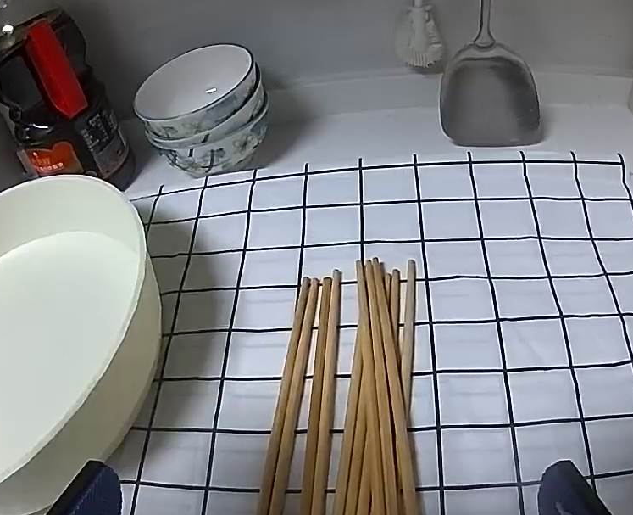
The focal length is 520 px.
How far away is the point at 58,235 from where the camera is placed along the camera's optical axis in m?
0.440

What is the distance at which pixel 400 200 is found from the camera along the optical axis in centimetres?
42.6

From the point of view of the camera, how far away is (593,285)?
13.87 inches

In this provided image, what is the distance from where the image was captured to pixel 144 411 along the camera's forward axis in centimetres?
33.4

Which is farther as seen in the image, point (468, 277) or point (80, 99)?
point (80, 99)

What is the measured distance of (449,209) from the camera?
1.364 feet

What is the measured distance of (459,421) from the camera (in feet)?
0.984

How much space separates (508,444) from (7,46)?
50.3 centimetres

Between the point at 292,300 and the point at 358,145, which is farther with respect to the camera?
the point at 358,145

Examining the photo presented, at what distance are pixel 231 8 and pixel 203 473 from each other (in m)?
0.415

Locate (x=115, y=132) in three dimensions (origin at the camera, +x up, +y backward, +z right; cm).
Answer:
(13.0, -48.9, -20.0)

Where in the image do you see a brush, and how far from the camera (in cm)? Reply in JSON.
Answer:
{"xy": [421, 36], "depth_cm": 47.2}

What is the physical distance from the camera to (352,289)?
1.251 ft

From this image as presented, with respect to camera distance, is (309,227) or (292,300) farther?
(309,227)

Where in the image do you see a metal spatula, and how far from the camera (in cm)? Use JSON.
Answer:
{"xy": [489, 96], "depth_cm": 43.2}

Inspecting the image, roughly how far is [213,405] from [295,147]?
0.281 metres

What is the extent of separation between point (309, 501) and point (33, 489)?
16.6 centimetres

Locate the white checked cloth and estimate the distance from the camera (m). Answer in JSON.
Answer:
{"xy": [540, 350], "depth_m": 0.324}

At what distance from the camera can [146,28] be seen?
0.475 m

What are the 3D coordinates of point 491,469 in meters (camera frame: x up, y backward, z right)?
(-0.122, -0.276, 0.103)
